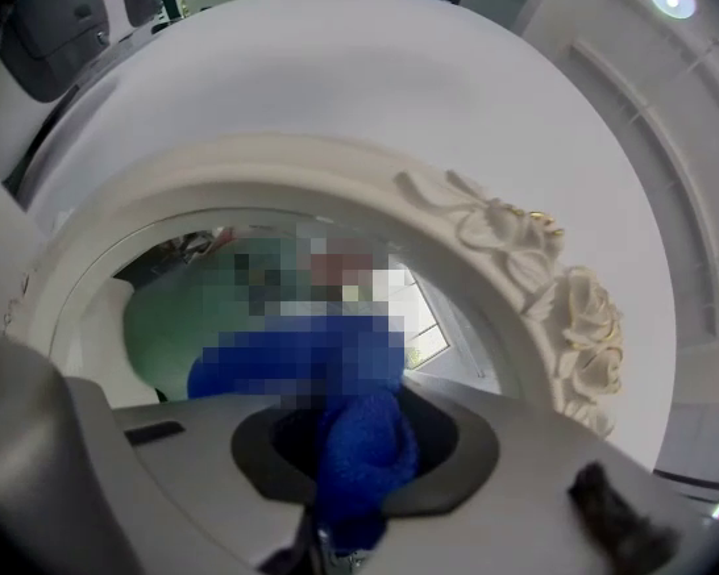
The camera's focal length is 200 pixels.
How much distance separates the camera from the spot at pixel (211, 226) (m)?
That's 0.140 m.
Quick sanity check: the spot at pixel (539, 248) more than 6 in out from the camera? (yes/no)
No.
